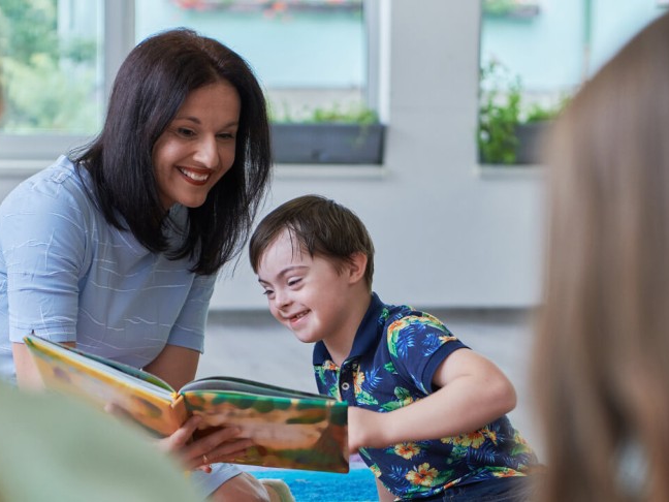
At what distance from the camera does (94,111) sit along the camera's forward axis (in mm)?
5231

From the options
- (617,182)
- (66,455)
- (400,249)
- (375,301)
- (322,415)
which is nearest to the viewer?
(66,455)

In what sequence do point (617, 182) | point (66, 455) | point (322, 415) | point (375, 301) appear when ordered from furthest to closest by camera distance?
point (375, 301) → point (322, 415) → point (617, 182) → point (66, 455)

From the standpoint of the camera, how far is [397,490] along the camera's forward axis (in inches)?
72.0

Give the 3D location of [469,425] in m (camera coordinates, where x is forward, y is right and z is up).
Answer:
(1.55, 0.21, -0.27)

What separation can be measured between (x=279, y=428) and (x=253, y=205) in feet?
2.80

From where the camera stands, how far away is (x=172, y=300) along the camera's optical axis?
211cm

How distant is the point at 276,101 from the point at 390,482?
3.66 metres

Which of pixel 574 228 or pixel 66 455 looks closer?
pixel 66 455

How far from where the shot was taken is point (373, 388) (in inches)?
70.3

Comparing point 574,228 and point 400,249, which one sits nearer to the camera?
point 574,228

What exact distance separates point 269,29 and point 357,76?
522 millimetres

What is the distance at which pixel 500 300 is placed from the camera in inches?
210

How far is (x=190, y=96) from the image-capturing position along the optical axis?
192 cm

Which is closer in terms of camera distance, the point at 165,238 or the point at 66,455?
the point at 66,455

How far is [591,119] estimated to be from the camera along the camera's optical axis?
0.64 meters

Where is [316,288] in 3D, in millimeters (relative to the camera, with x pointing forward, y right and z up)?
(1868, -33, -69)

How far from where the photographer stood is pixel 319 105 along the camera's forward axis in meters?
5.31

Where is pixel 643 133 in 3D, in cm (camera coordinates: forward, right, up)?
(62, 19, 7)

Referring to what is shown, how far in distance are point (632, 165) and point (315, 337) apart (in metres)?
1.29

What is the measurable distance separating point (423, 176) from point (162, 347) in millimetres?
3181

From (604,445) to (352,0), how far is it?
4.89 meters

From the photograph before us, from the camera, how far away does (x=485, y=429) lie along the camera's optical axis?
5.71 ft
